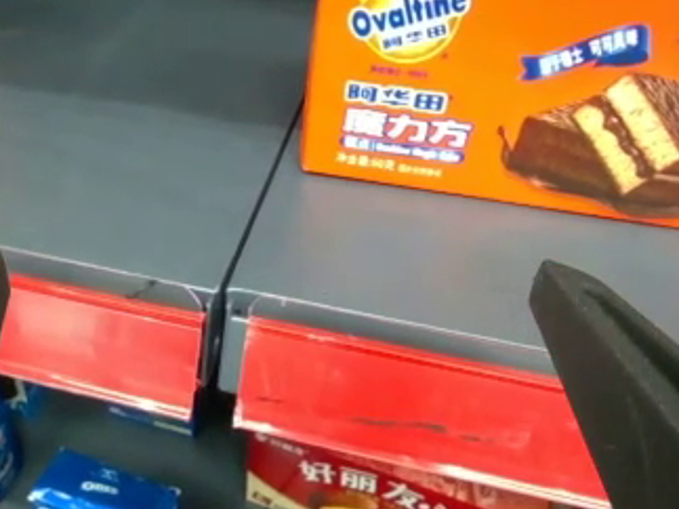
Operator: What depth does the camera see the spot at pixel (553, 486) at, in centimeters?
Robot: About 24 centimeters
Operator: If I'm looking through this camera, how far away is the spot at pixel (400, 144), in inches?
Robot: About 11 inches
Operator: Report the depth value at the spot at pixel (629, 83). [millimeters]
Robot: About 263 millimeters
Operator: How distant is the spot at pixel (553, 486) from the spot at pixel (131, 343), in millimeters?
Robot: About 152 millimeters
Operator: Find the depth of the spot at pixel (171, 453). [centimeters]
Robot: About 65 centimeters
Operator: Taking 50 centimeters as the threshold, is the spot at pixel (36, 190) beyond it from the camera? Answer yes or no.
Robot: No
